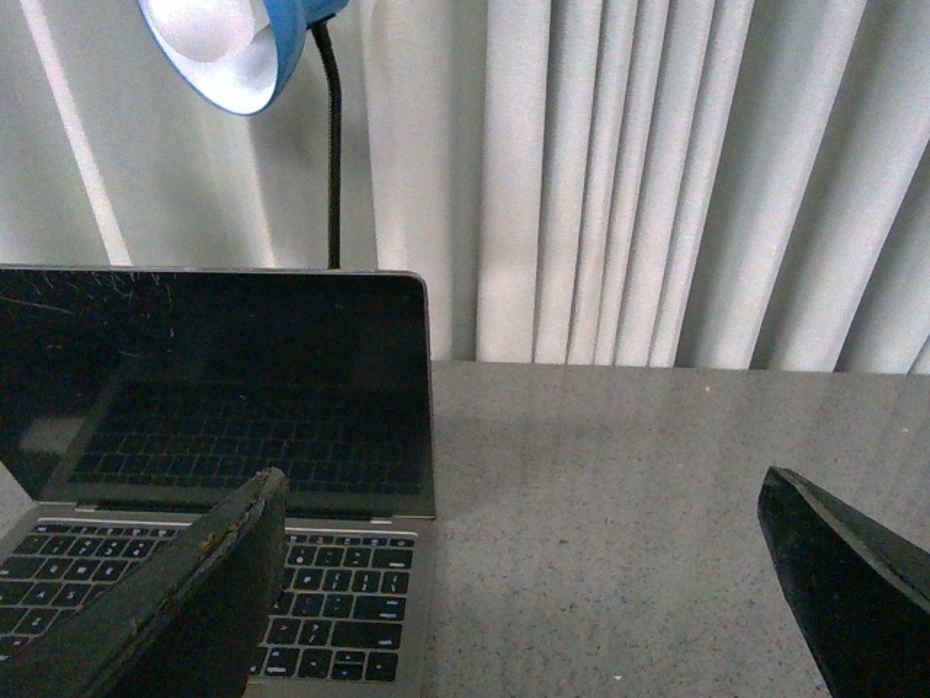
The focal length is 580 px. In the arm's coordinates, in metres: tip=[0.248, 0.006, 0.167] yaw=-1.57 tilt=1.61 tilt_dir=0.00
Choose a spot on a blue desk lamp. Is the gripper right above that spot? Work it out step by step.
Blue desk lamp: at (233, 51)
Going straight down, the gripper lands: below the image
Gap right in the image ≈ -0.150 m
Gap up in the image ≈ 0.319 m
Image right, in the arm's axes = (cos(yaw), sin(yaw)) = (cos(-1.57), sin(-1.57)) = (0.001, -1.000)
Image up, in the arm's axes = (-sin(yaw), cos(yaw)) = (1.000, 0.001)
Move = gap right × image right + gap up × image up = -0.150 × (0.001, -1.000) + 0.319 × (1.000, 0.001) = (0.319, 0.150) m
New position = tip + move = (0.248, 0.006) + (0.319, 0.150) = (0.567, 0.156) m
Distance to move = √(0.319² + 0.150²) = 0.353 m
Lined up (within 0.02 m)? 0.353 ≥ 0.02, so no
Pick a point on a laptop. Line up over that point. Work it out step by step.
Laptop: at (217, 436)
Going straight down, the gripper lands: below the image
Gap right in the image ≈ -0.173 m
Gap up in the image ≈ 0.230 m
Image right, in the arm's axes = (cos(yaw), sin(yaw)) = (cos(-1.57), sin(-1.57)) = (0.001, -1.000)
Image up, in the arm's axes = (-sin(yaw), cos(yaw)) = (1.000, 0.001)
Move = gap right × image right + gap up × image up = -0.173 × (0.001, -1.000) + 0.230 × (1.000, 0.001) = (0.230, 0.173) m
New position = tip + move = (0.248, 0.006) + (0.230, 0.173) = (0.478, 0.179) m
Distance to move = √(0.230² + 0.173²) = 0.288 m
Lined up already (within 0.02 m)? 0.288 ≥ 0.02, so no
